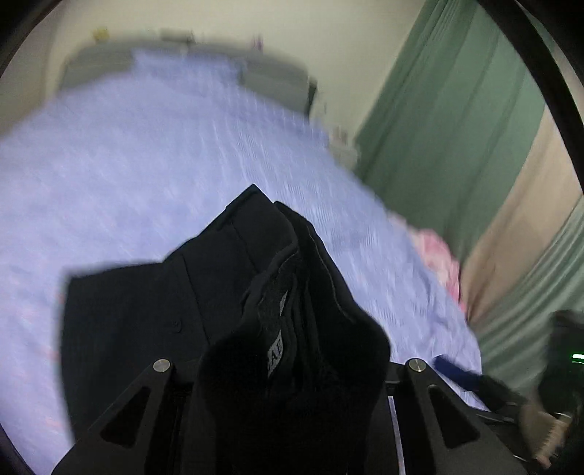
pixel [326, 211] z-depth = 51.1cm
pixel [294, 120] z distance from camera = 98.3cm
pixel [415, 85] range from camera = 110.7cm
farther from lens, pixel [414, 219] or pixel [423, 320] = Pixel [414, 219]
farther object (pixel [199, 130] | pixel [469, 279]) = Pixel [469, 279]
